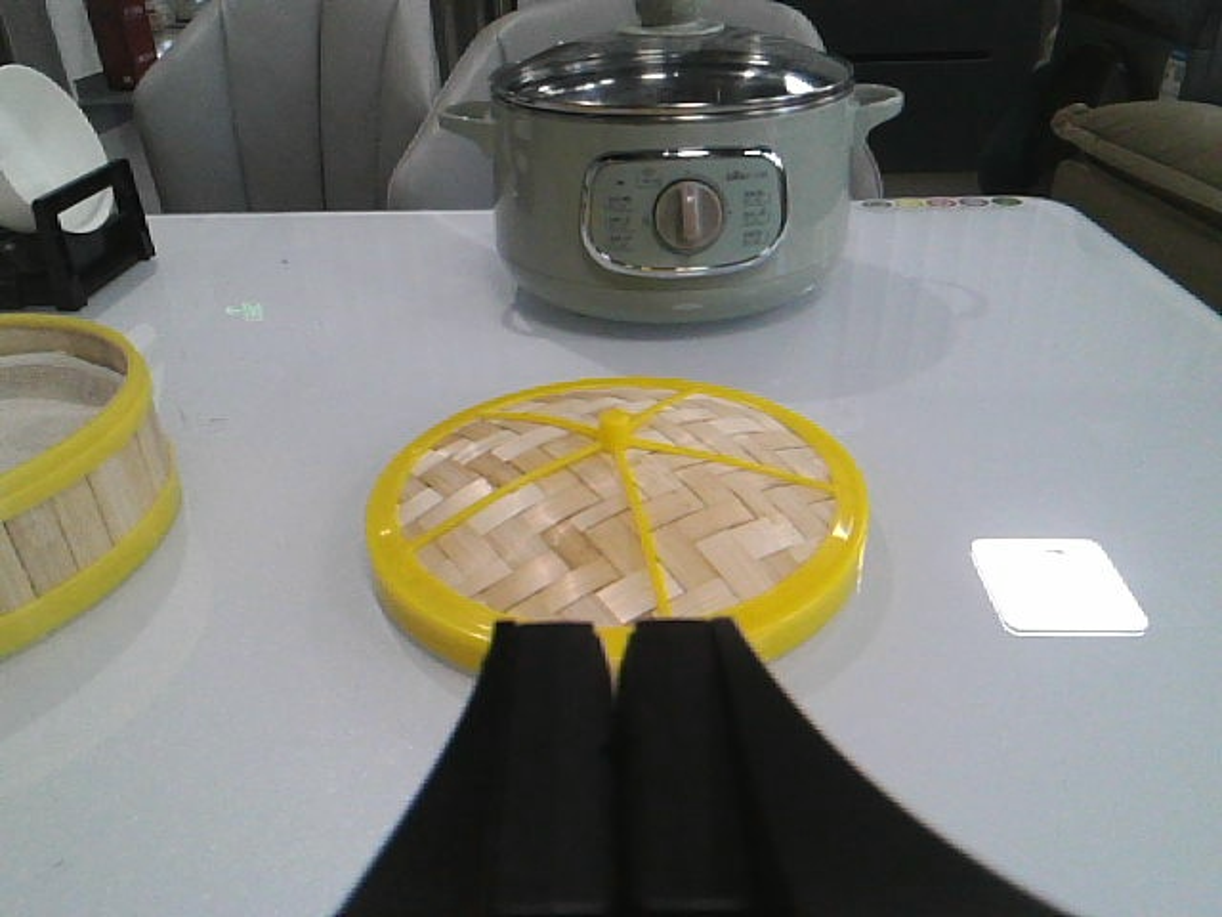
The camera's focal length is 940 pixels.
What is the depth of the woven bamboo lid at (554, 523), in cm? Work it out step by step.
Real size: about 21.2 cm
Edges: (367, 530), (867, 514)
Size in pixels = sqrt((867 - 367)^2 + (530 - 514)^2) = 500 px
Distance = focal length * real size / size in pixels = 940 * 21.2 / 500 = 39.9 cm
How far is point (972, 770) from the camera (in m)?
0.31
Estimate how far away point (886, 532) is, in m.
0.42
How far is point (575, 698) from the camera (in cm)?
9.7
